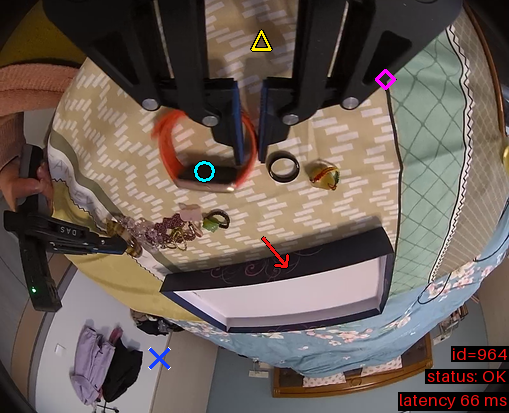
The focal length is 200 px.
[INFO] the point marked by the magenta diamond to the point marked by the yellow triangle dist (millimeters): 73
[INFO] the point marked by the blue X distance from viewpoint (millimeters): 1376
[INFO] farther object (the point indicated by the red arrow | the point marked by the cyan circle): point indicated by the red arrow
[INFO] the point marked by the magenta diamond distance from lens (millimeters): 48
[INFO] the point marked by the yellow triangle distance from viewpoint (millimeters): 81
